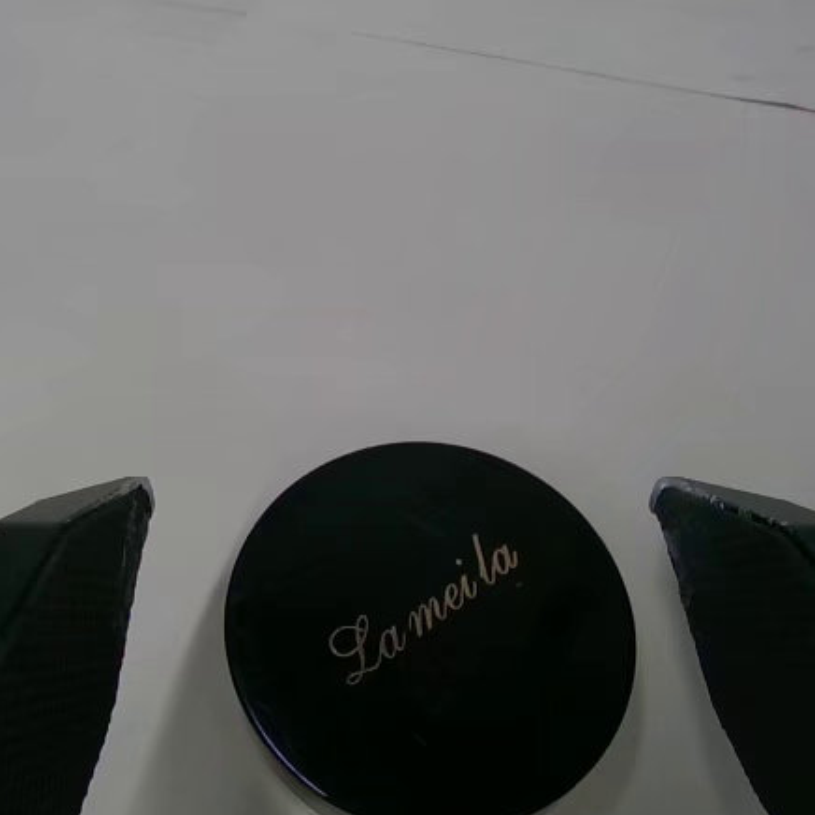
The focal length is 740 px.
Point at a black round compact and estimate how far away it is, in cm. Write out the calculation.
Location: (430, 632)
Endpoints: (322, 468), (539, 810)
Size in the image = √((539 − 322)² + (810 − 468)²) = 405 px
Real size ≈ 5.3 cm
Distance = focal length × real size ÷ size in the image = 740 × 5.3 ÷ 405 = 9.7 cm
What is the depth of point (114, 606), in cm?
8.5
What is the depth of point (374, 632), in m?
0.095
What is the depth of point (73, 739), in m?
0.072
